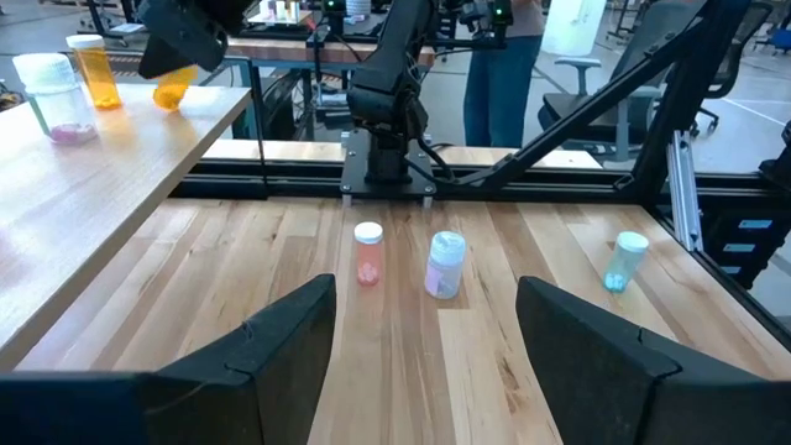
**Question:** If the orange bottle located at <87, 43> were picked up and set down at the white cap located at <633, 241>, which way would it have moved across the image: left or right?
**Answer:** Right.

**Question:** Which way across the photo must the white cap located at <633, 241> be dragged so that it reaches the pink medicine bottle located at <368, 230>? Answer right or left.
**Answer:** Left.

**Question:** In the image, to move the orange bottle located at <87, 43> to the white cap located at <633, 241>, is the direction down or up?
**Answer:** Down.

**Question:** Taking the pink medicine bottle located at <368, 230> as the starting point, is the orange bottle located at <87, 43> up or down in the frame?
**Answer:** Up.

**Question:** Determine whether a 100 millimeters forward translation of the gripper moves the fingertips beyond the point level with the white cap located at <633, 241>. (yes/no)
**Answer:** No.

